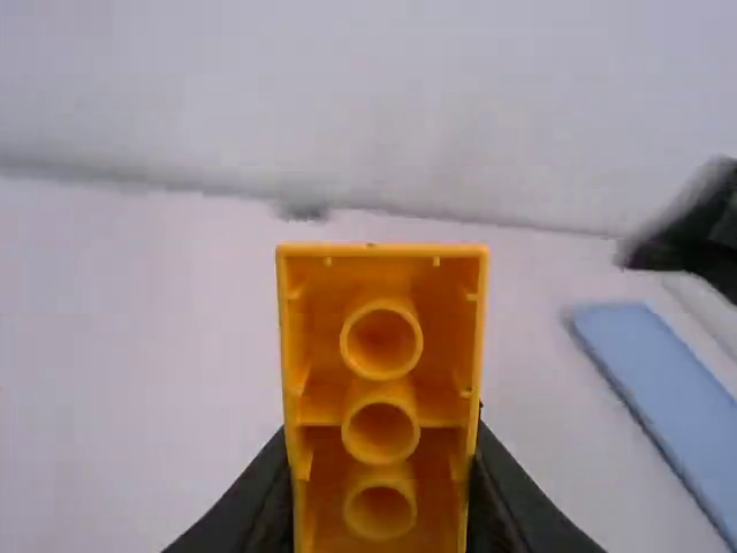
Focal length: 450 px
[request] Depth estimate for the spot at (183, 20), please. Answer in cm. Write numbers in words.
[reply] thirty-eight centimetres
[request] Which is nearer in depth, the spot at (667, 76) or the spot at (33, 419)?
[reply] the spot at (33, 419)
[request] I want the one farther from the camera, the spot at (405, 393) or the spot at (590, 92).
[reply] the spot at (590, 92)
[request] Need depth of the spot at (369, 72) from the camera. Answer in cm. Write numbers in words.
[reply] forty-nine centimetres
